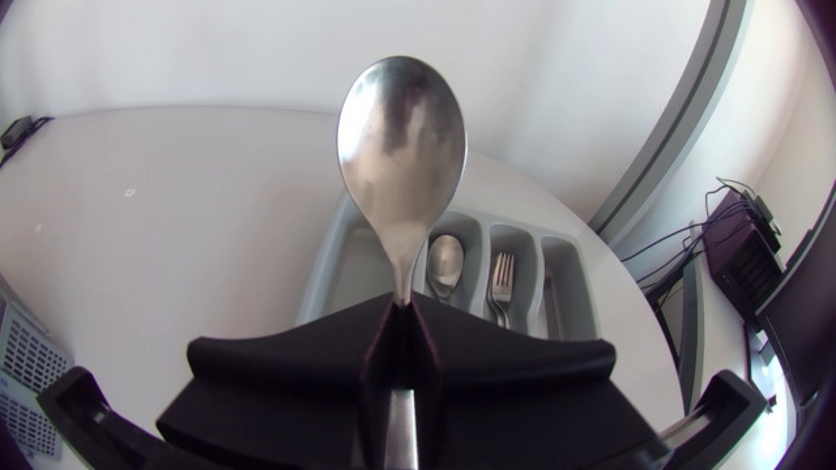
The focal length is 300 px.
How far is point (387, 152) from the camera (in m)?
0.087
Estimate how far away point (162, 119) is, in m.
0.423
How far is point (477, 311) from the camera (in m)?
0.269
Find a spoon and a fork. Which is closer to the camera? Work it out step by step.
Spoon: at (401, 139), depth ≈ 8.7 cm
Fork: at (503, 269), depth ≈ 32.2 cm
Comparison: 8.7 < 32.2
Closer to the camera: spoon
